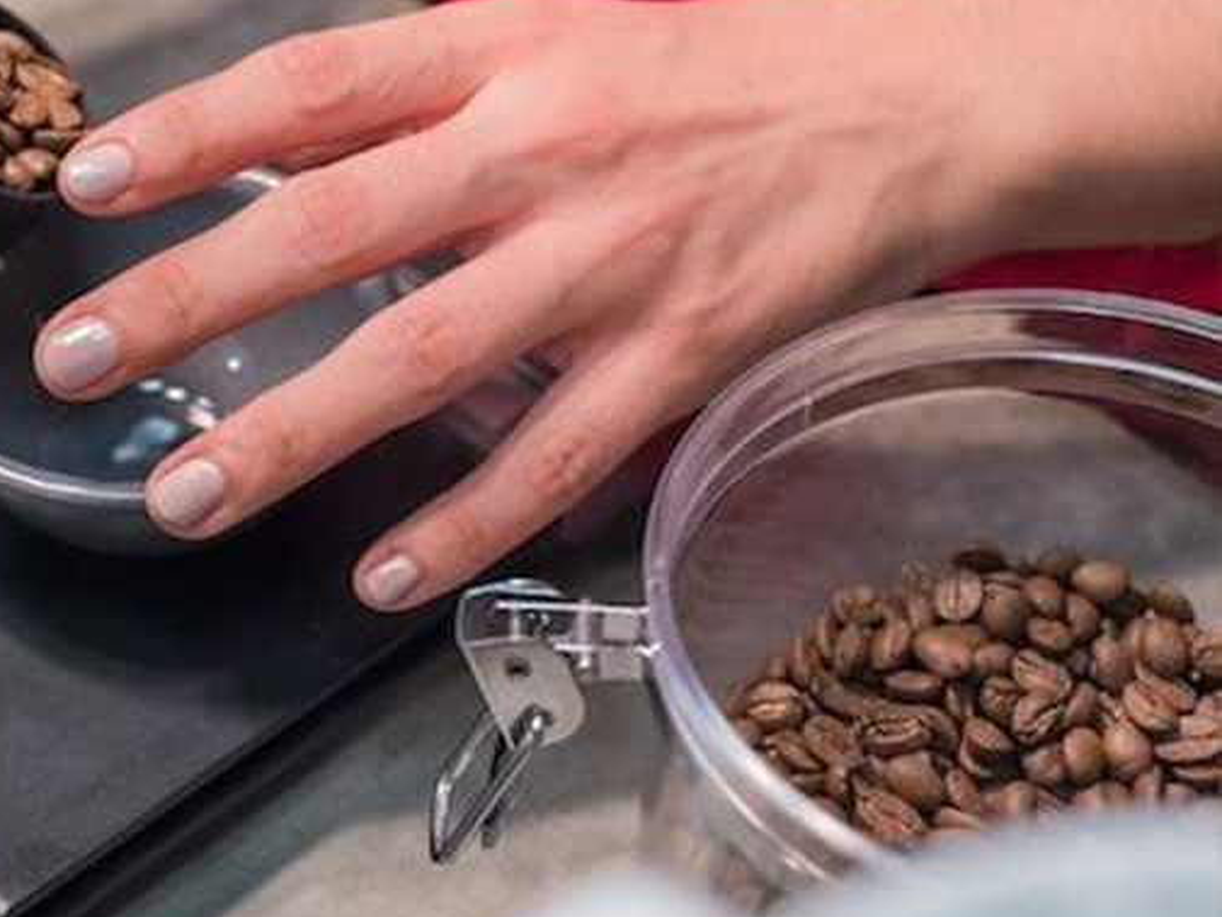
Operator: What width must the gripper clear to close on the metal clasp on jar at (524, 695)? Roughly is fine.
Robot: ~1 in
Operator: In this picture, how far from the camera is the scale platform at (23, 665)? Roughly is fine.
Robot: ~32 in
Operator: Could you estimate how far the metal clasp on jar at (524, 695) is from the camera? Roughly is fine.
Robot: ~30 in
